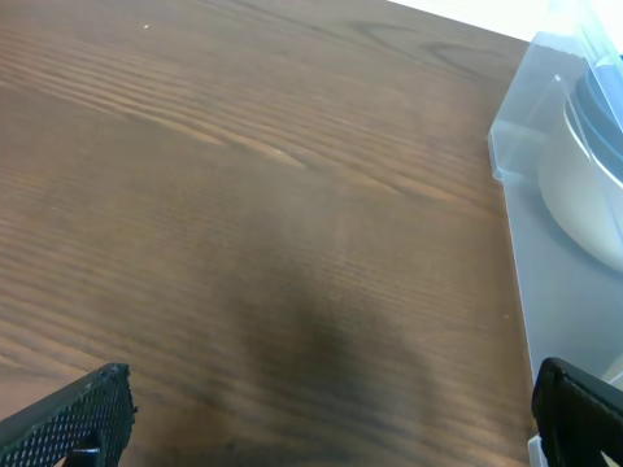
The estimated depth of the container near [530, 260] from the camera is 29.1 cm.
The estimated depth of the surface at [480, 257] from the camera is 28.6 cm.
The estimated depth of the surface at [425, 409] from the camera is 21.3 cm.
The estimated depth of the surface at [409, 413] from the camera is 21.1 cm.
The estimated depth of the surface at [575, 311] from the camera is 26.7 cm.
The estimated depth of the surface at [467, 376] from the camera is 22.8 cm.
